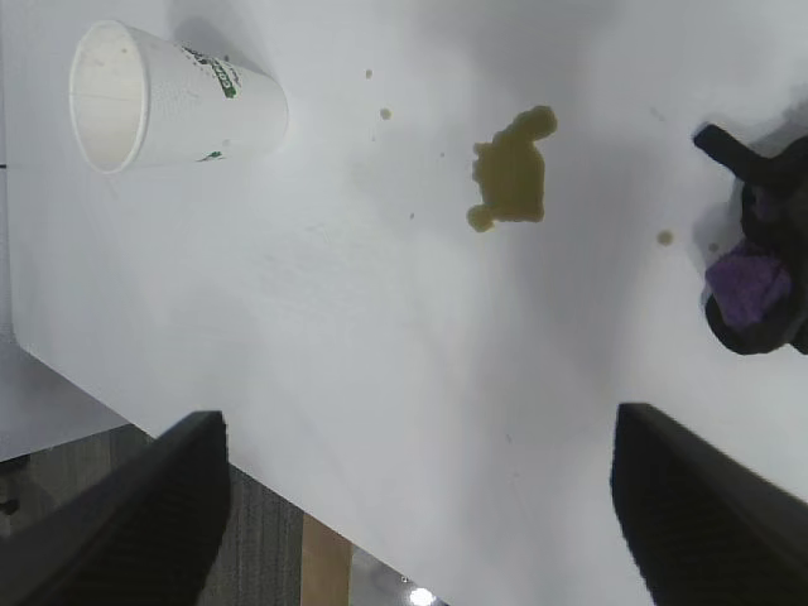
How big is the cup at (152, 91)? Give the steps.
Real size ≈ 12.3 cm
Edge pixels: (69, 102), (267, 76)
Size in pixels = √((267 − 69)² + (102 − 76)²) = 200 px
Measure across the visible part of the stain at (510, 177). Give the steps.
Real size ≈ 5.6 cm
Edge pixels: (506, 222), (518, 115)
Size in pixels = √((518 − 506)² + (222 − 115)²) = 108 px
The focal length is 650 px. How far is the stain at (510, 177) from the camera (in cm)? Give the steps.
Distance = focal length × real size ÷ size in pixels = 650 × 5.6 ÷ 108 = 33.7 cm
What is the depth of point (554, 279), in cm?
33.7
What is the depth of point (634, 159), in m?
0.30
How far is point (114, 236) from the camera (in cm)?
60.2
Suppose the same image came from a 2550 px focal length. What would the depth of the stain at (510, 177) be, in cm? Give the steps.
Distance = focal length × real size ÷ size in pixels = 2550 × 5.6 ÷ 108 = 132.2 cm
